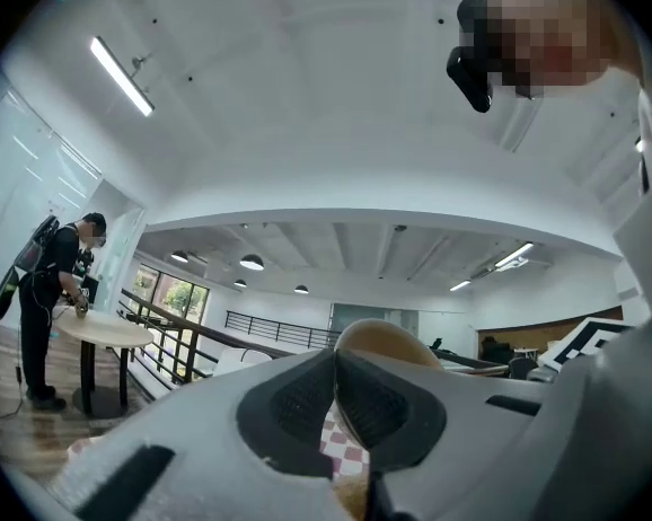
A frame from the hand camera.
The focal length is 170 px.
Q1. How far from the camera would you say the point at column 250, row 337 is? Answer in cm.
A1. 648.9 cm

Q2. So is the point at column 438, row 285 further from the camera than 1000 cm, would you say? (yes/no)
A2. no

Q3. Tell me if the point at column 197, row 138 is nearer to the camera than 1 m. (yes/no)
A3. no

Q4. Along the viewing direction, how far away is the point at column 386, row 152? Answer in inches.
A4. 59.2 in

